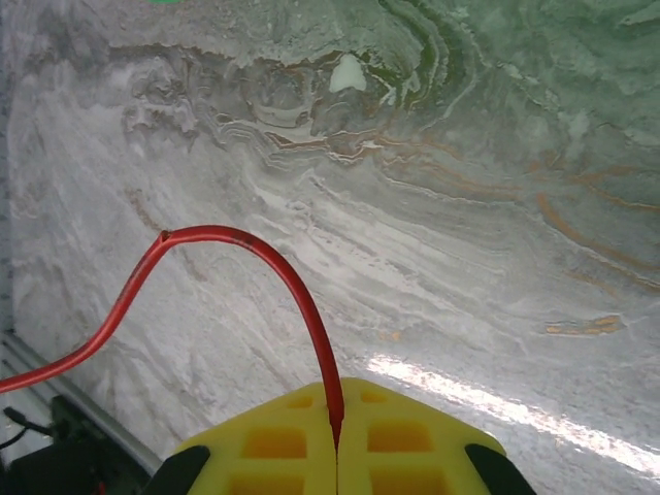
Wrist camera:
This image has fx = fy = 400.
* **depth reading for the point at x=87, y=455:** 38 cm
* **the point at x=321, y=34 observed depth:** 20 cm
* **closest between the point at x=204, y=19 and the point at x=427, y=451:** the point at x=427, y=451
